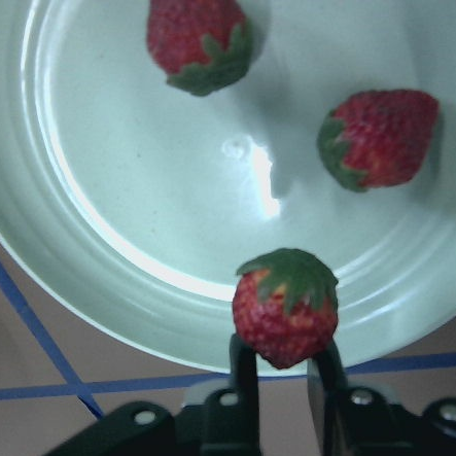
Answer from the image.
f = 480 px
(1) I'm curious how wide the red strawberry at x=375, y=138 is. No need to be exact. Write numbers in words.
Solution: Three centimetres.
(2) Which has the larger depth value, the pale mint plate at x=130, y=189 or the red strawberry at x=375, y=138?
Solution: The pale mint plate.
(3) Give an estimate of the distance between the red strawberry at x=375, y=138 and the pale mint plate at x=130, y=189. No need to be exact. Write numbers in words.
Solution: Ten centimetres.
